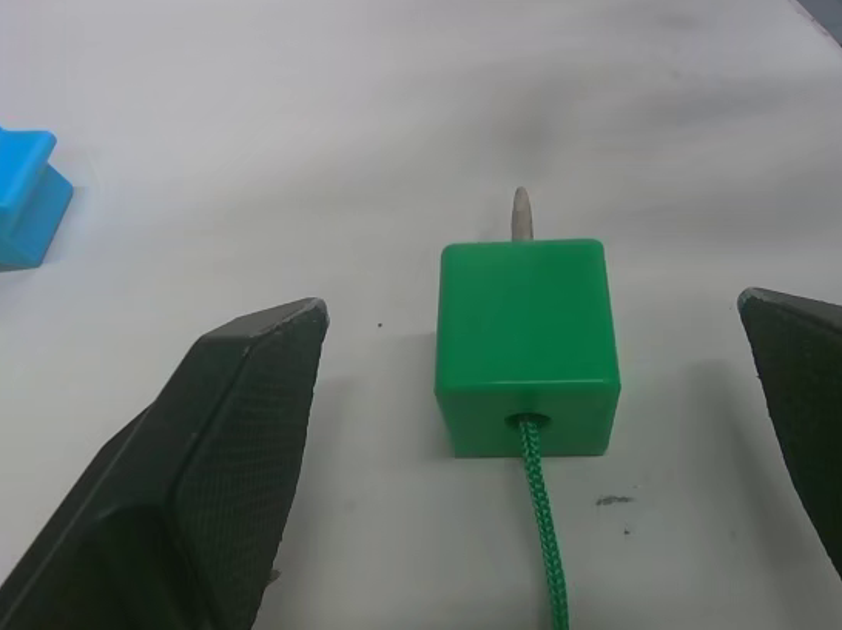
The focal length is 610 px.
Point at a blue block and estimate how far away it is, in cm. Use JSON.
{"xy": [28, 194], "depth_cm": 14.6}
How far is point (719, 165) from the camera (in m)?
0.154
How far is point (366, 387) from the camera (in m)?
0.120
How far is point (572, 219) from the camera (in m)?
0.145
